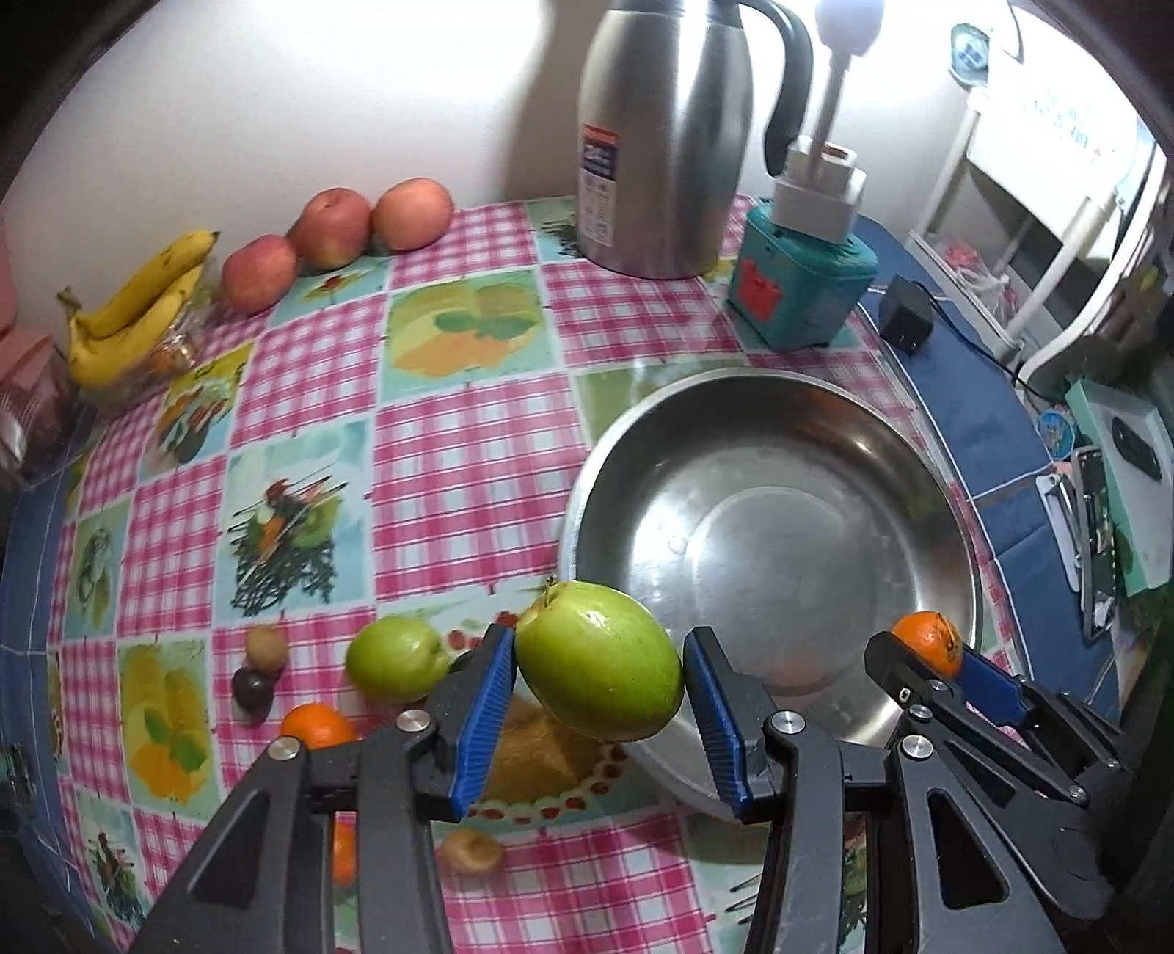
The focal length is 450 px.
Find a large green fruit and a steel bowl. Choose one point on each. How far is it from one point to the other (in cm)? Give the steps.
Large green fruit: pixel (596, 660), depth: about 9.7 cm
Steel bowl: pixel (756, 505), depth: about 23.4 cm
Gap across the image: about 9.5 cm
Depth gap = 23.4 - 9.7 = 13.7 cm
Distance = sqrt(gap across the image^2 + depth gap^2) = sqrt(9.5^2 + 13.7^2) = 16.7 cm
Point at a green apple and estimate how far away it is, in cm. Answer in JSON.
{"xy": [397, 657], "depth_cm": 16.2}
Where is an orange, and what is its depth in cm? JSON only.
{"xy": [923, 630], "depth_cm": 13.1}
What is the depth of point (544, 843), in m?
0.162
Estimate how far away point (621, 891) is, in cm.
15.0
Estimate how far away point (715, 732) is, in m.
0.081
